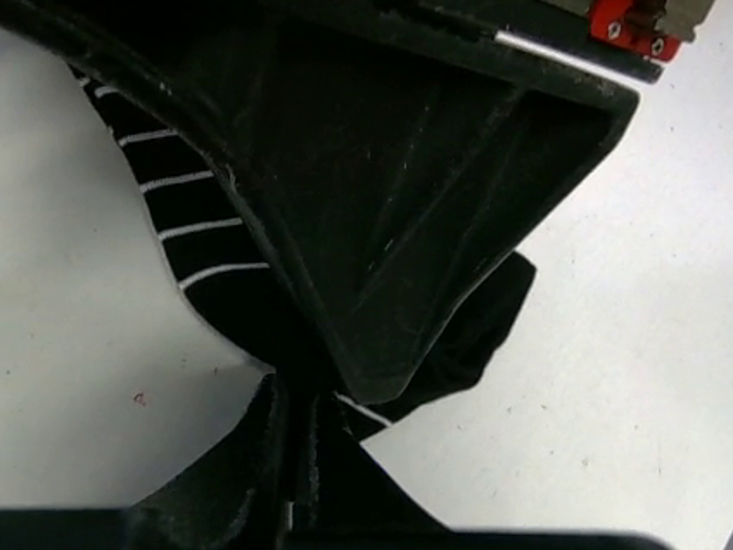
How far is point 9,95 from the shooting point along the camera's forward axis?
0.140 meters

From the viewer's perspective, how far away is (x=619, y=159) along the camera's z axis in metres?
0.241

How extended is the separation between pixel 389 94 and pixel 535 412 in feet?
0.406

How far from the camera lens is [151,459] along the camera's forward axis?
136 millimetres

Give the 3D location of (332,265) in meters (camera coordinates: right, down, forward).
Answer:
(-0.006, -0.001, 0.111)

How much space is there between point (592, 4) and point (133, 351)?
0.105 metres

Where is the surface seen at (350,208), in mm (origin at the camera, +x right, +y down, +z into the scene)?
(-3, -10, 105)

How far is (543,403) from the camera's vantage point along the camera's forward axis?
0.195 metres

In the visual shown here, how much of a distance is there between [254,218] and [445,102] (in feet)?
0.106

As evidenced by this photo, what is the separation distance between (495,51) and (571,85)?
0.017 metres

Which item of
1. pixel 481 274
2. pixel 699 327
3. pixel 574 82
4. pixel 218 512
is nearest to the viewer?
pixel 218 512

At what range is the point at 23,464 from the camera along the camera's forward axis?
0.123m

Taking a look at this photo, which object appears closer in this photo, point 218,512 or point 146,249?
point 218,512

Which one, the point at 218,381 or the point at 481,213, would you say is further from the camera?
the point at 218,381

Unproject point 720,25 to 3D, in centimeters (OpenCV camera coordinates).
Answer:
(15.0, -10.6, 30.0)

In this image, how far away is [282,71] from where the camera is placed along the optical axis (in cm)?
8.6

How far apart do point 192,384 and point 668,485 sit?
0.509 ft

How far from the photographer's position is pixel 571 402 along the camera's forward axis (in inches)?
7.88

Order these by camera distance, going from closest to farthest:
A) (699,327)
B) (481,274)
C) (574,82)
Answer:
(574,82), (481,274), (699,327)

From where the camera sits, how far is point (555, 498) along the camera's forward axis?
0.617ft

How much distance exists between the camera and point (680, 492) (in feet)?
0.706

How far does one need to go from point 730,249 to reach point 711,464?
8.4 cm
